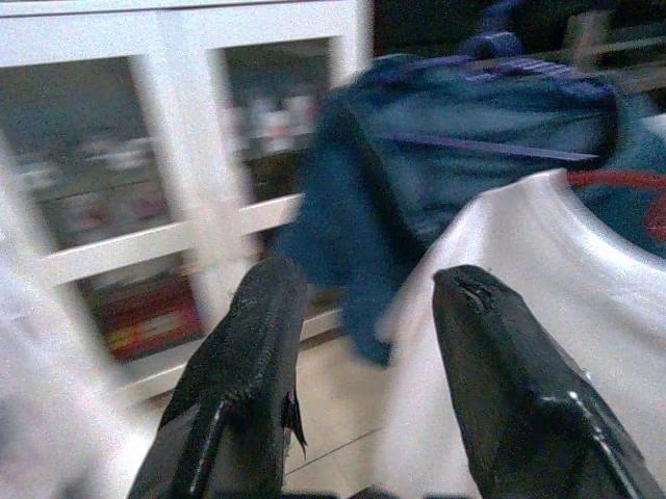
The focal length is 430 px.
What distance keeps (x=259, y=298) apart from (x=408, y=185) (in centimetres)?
36.7

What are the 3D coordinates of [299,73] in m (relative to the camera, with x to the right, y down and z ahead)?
(-0.074, -0.356, 0.843)

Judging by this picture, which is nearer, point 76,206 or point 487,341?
point 487,341

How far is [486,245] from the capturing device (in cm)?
36.8

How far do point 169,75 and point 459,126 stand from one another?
50.5 centimetres

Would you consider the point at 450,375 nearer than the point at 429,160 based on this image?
Yes

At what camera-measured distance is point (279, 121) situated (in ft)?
2.889

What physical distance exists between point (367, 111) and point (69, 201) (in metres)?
0.648

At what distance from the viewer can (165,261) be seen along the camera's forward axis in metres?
0.886

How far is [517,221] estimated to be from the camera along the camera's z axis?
343 mm

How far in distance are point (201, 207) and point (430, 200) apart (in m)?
0.492

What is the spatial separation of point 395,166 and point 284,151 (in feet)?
1.738

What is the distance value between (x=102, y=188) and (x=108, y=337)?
0.343 metres

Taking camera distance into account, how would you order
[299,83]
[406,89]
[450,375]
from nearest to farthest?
[450,375]
[406,89]
[299,83]

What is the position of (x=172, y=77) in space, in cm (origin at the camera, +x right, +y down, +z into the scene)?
(-26.9, -28.7, 69.4)

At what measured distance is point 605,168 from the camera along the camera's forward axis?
350mm

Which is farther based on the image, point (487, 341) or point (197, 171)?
point (197, 171)

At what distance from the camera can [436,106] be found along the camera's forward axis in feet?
1.392

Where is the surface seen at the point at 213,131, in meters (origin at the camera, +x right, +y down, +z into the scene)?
(-0.217, -0.214, 0.752)

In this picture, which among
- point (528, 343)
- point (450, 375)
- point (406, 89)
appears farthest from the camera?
point (406, 89)

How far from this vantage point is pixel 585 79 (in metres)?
0.376

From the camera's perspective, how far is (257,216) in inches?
34.97

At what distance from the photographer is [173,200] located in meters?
0.824
